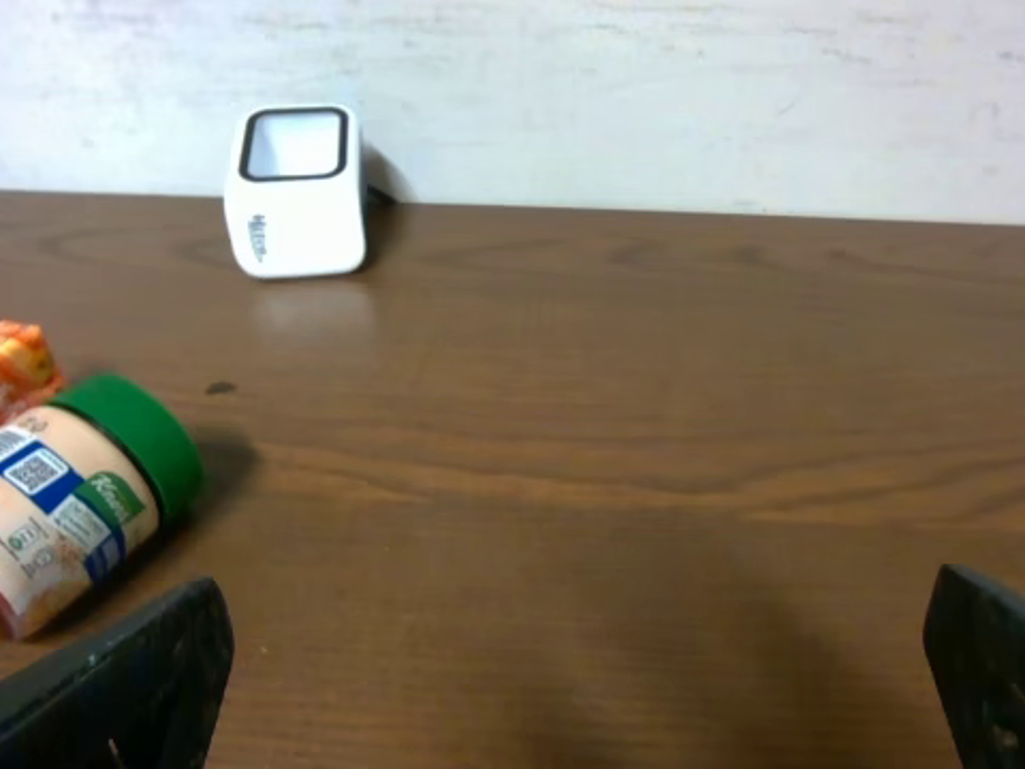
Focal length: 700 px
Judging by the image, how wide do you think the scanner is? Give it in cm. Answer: 8.8 centimetres
